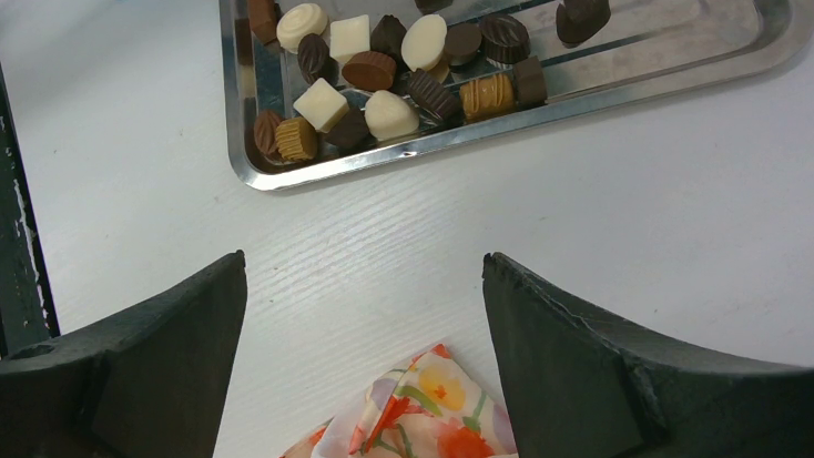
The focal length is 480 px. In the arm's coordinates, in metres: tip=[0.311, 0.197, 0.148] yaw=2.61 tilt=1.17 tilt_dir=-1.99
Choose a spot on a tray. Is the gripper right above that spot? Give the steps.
Tray: pixel (711, 0)
Where the gripper would land: (426, 299)
Error right in the picture ~ 0.172 m
Error up in the picture ~ 0.166 m
Picture right, in the arm's axes = (cos(yaw), sin(yaw)) = (cos(2.61), sin(2.61)) = (-0.862, 0.507)
Picture up, in the arm's axes = (-sin(yaw), cos(yaw)) = (-0.507, -0.862)
Move = error right * picture right + error up * picture up = 0.172 * (-0.862, 0.507) + 0.166 * (-0.507, -0.862) = (-0.232, -0.056) m
Target = tip + move = (0.311, 0.197) + (-0.232, -0.056) = (0.079, 0.141) m
Length of the move = sqrt((-0.232)**2 + (-0.056)**2) = 0.239 m
Lined up (within 0.02 m)? 0.239 >= 0.02, so no
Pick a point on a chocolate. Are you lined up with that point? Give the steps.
Chocolate: pixel (506, 34)
Where the gripper would land: (426, 299)
Error right in the picture ~ 0.055 m
Error up in the picture ~ 0.154 m
Picture right, in the arm's axes = (cos(yaw), sin(yaw)) = (cos(2.61), sin(2.61)) = (-0.862, 0.507)
Picture up, in the arm's axes = (-sin(yaw), cos(yaw)) = (-0.507, -0.862)
Move = error right * picture right + error up * picture up = 0.055 * (-0.862, 0.507) + 0.154 * (-0.507, -0.862) = (-0.125, -0.105) m
Target = tip + move = (0.311, 0.197) + (-0.125, -0.105) = (0.186, 0.092) m
Length of the move = sqrt((-0.125)**2 + (-0.105)**2) = 0.163 m
Lined up (within 0.02 m)? 0.163 >= 0.02, so no
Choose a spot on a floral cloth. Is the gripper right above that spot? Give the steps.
Floral cloth: pixel (434, 427)
Where the gripper would land: (426, 299)
Error right in the picture ~ 0.003 m
Error up in the picture ~ -0.067 m
Picture right, in the arm's axes = (cos(yaw), sin(yaw)) = (cos(2.61), sin(2.61)) = (-0.862, 0.507)
Picture up, in the arm's axes = (-sin(yaw), cos(yaw)) = (-0.507, -0.862)
Move = error right * picture right + error up * picture up = 0.003 * (-0.862, 0.507) + (-0.067) * (-0.507, -0.862) = (0.031, 0.059) m
Target = tip + move = (0.311, 0.197) + (0.031, 0.059) = (0.342, 0.256) m
Length of the move = sqrt(0.031**2 + 0.059**2) = 0.067 m
Lined up (within 0.02 m)? 0.067 >= 0.02, so no
